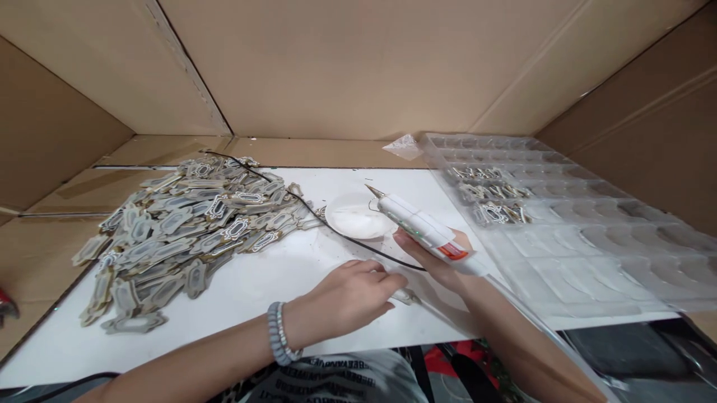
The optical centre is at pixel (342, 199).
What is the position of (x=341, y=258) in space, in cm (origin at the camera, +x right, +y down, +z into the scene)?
(-0.2, 12.3, 27.8)

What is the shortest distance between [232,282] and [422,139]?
618 millimetres

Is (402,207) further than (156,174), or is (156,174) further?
(156,174)

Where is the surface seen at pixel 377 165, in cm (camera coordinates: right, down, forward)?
(9.1, -11.7, 46.0)

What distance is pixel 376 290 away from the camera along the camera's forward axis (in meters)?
0.19

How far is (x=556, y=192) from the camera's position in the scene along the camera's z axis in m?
0.42

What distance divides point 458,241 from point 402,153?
1.332ft

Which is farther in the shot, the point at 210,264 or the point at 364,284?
the point at 210,264

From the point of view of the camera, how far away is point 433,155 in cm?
47.1

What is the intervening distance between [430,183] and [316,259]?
0.34m

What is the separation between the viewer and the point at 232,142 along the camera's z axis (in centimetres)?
48.4

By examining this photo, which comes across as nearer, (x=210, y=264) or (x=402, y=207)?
(x=402, y=207)

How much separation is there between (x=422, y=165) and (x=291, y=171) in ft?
1.12

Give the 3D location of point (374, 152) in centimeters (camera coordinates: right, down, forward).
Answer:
(9.2, -17.9, 49.9)

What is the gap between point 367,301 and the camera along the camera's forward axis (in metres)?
0.18

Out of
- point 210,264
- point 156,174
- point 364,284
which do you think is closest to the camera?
point 364,284

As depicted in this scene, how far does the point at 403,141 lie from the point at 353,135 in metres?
0.15

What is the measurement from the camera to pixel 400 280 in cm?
20.7

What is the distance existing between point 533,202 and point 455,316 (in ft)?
1.16

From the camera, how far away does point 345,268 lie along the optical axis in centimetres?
22.3

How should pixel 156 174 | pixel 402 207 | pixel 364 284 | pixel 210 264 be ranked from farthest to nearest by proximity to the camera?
pixel 156 174, pixel 210 264, pixel 364 284, pixel 402 207

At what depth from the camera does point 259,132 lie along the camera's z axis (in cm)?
50.1

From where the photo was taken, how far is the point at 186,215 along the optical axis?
0.792 feet
